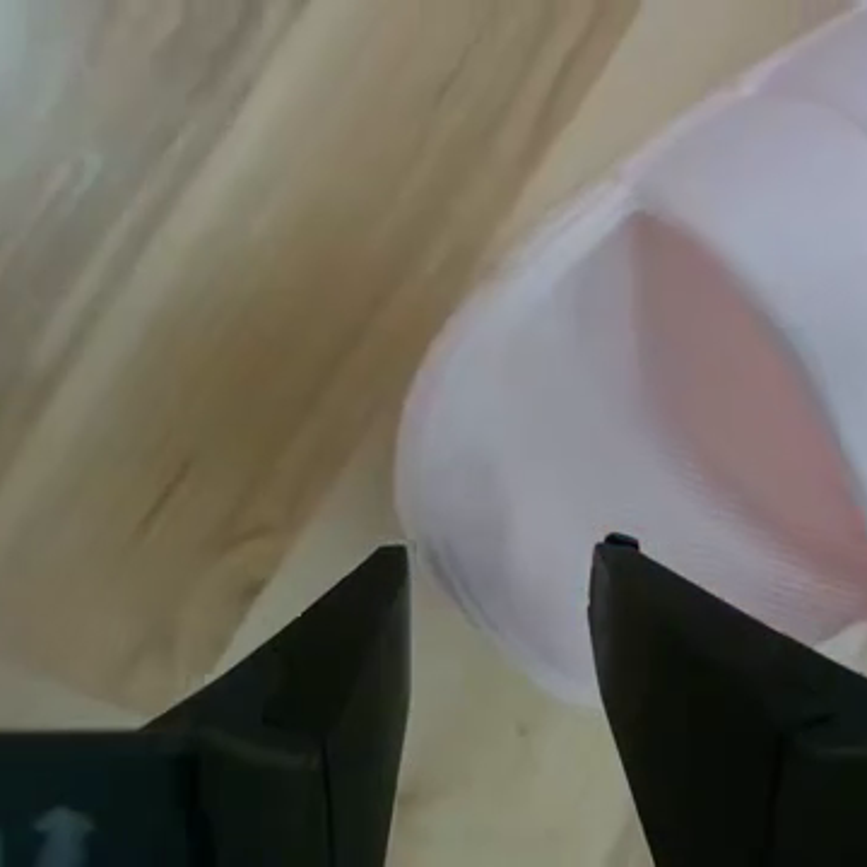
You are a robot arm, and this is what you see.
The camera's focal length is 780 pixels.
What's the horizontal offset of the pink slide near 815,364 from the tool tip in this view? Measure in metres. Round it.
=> Right: 0.05 m
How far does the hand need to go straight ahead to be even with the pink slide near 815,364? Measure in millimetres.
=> 21 mm
